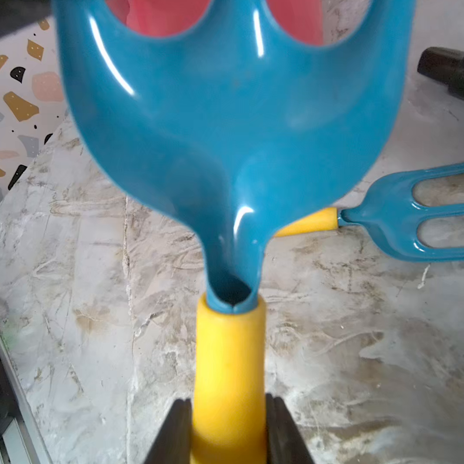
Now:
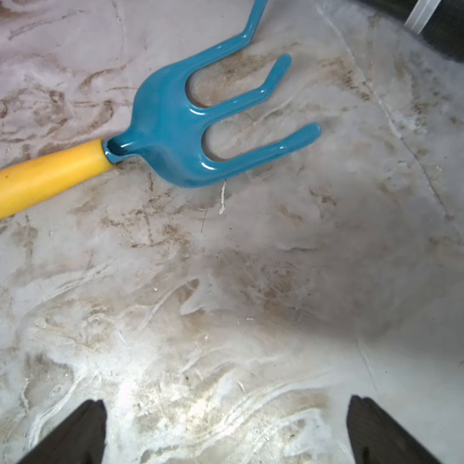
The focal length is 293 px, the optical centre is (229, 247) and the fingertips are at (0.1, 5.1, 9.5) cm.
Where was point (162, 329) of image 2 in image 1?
[339, 361]
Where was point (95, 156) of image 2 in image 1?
[329, 217]
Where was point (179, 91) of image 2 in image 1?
[406, 191]
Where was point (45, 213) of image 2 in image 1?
[275, 245]
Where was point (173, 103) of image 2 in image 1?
[398, 197]
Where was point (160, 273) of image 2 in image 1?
[350, 316]
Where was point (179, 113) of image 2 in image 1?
[402, 205]
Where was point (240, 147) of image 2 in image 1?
[451, 242]
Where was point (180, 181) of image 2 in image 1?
[392, 253]
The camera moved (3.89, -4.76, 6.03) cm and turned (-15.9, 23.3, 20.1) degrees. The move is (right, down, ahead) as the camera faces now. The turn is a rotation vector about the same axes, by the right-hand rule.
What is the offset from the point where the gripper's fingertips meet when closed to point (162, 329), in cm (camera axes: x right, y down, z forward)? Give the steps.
In image 1: (339, 361)
Lens distortion: small
With the camera's turn undone = (339, 361) rotated by (15.9, -23.3, -20.1) degrees = (229, 251)
Parallax in y = 251 - 329 = -78 px
Pixels from centre = 251 - 247 = 4 px
Depth = (focal length * move down - pixels from centre * move ahead) / parallax = (293 * (-4.76) - 4 * 6.03) / (-78) = (-1394.68 - 24.12) / (-78) = -1418.8 / (-78) = 18.2 cm
Right of the camera: about -4.1 cm
Down from the camera: about 4.8 cm
Offset = (right, down, depth) - fingertips = (-4.1, 4.8, 18.2) - (0.1, 5.1, 9.5) = (-4.2, -0.3, 8.7) cm
Between the fingers? no
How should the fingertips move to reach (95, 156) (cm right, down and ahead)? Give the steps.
In image 1: (329, 217)
Lens distortion: small
With the camera's turn undone = (329, 217) rotated by (15.9, -23.3, -20.1) degrees = (179, 121)
Parallax in x = 179 - 95 = 84 px
Pixels from centre = 179 - 229 = -50 px
Depth = (focal length * move right - pixels from centre * move ahead) / parallax = (293 * 3.89 - (-50) * 6.03) / 84 = (1139.77 - (-301.5)) / 84 = 1441.27 / 84 = 17.2 cm
Right of the camera: about -7.8 cm
Down from the camera: about -4.9 cm
Offset = (right, down, depth) - fingertips = (-7.8, -4.9, 17.2) - (0.1, 5.1, 9.5) = (-7.9, -10.0, 7.7) cm
Between the fingers? no
